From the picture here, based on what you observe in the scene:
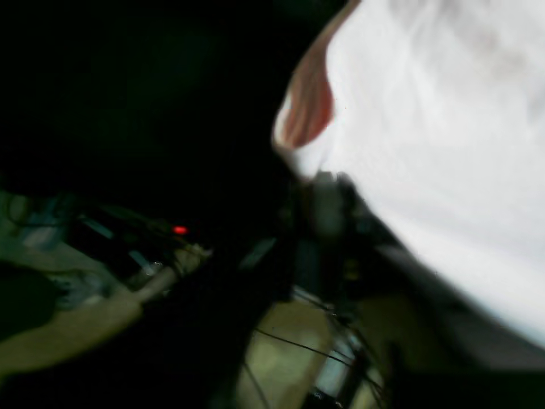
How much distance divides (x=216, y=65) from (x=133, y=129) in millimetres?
46

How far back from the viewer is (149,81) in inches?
5.57

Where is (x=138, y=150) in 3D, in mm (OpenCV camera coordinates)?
(-56, -23, 142)

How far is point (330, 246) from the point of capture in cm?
9.5

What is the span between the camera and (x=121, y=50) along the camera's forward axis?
0.142 meters

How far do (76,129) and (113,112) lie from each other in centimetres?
1.7

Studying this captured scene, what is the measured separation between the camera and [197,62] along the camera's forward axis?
0.141 metres

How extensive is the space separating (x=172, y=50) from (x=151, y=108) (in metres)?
0.027

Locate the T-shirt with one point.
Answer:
(513, 142)

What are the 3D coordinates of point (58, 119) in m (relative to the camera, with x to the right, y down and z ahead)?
(-0.090, -0.036, 0.145)

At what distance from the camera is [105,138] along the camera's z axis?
0.143 m

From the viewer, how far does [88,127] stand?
0.144 m

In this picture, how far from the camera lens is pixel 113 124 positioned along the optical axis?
143 mm

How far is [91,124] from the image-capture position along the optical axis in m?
0.143
